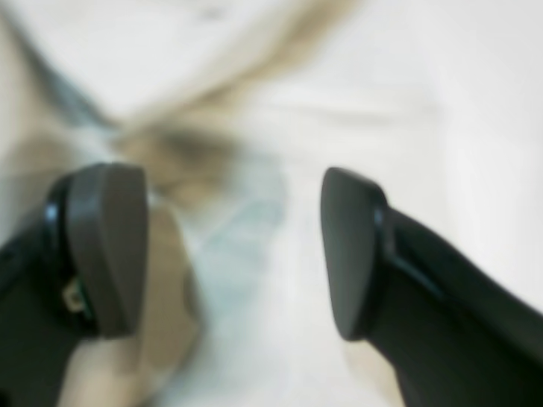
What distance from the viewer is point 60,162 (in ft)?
0.388

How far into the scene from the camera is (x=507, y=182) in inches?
6.32

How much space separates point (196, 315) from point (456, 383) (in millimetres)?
75

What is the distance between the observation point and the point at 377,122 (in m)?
0.150

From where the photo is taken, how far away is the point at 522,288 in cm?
15.4

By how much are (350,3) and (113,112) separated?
9.3 cm

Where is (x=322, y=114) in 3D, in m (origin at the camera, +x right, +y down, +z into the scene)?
(0.017, -0.030, 0.144)

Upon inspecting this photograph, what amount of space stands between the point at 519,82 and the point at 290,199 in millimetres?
107

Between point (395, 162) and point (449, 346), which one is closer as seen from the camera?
point (449, 346)

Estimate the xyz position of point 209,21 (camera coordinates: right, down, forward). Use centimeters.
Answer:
(-2.1, -6.0, 13.8)

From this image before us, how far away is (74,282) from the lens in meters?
0.078

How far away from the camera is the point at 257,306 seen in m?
0.126

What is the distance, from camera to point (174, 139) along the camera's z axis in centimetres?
12.8

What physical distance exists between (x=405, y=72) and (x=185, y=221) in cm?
9.7

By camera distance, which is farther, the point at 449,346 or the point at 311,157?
the point at 311,157

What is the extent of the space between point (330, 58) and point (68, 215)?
108mm

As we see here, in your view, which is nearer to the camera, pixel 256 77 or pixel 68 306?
pixel 68 306

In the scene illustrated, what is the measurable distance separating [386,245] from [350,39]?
0.098 metres

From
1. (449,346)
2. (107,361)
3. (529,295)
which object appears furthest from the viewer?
(529,295)

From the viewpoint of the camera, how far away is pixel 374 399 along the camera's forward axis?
0.430ft

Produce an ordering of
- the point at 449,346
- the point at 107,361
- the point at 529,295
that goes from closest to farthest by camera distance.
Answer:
the point at 449,346, the point at 107,361, the point at 529,295

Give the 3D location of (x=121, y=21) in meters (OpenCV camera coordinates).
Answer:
(-0.048, -0.058, 0.130)

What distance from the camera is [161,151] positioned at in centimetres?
12.6
